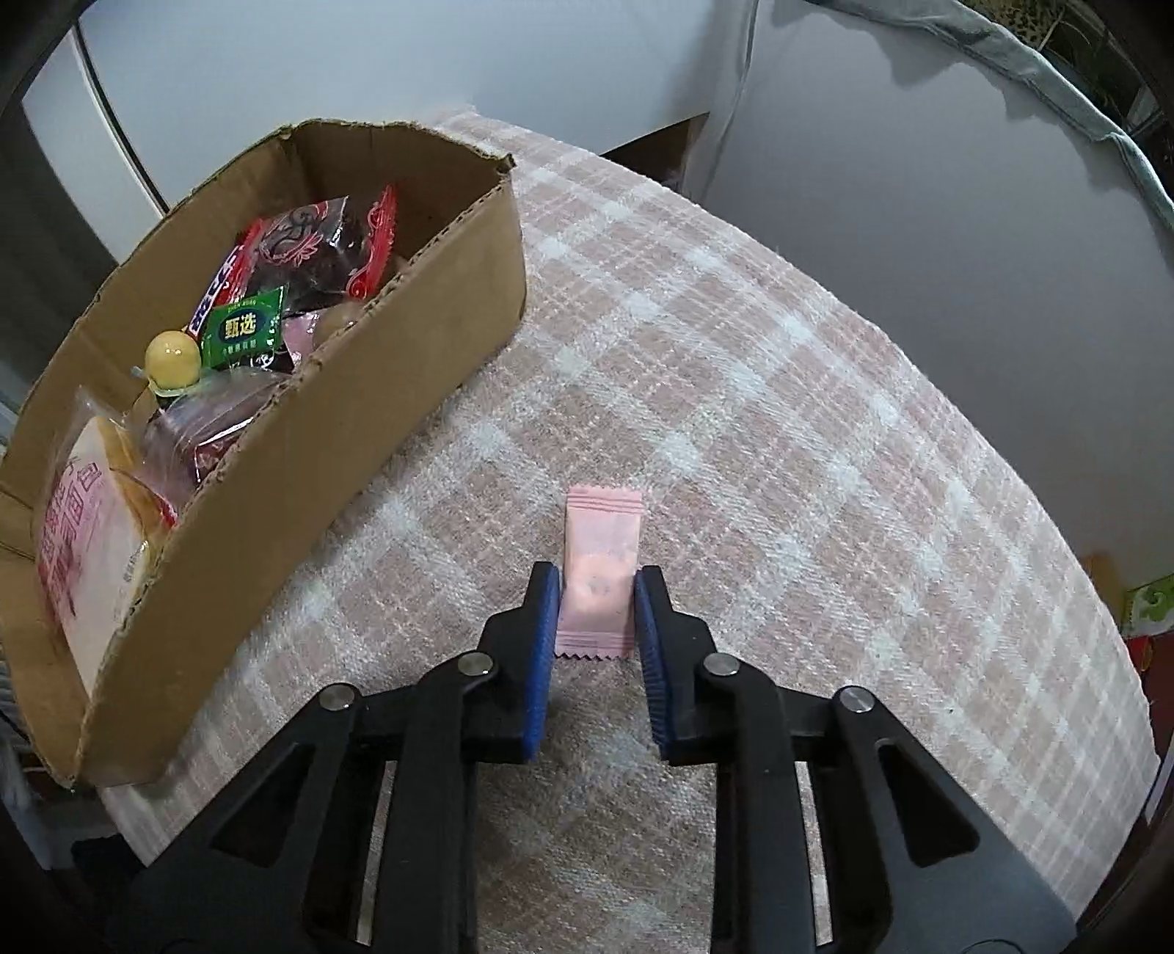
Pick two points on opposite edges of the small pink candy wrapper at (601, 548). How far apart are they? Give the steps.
True span ≈ 4.9 cm
Endpoints: (594, 657), (605, 488)
Span in pixels = sqrt((605 - 594)^2 + (657 - 488)^2) = 169 px
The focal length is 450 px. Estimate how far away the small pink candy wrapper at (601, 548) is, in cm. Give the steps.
Depth = focal length * true span / span in pixels = 450 * 4.9 / 169 = 13.0 cm
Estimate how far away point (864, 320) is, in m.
0.164
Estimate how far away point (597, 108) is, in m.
0.355
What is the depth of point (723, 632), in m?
0.121
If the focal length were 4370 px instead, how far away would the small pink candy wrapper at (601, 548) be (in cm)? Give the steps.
Depth = focal length * true span / span in pixels = 4370 * 4.9 / 169 = 126.7 cm
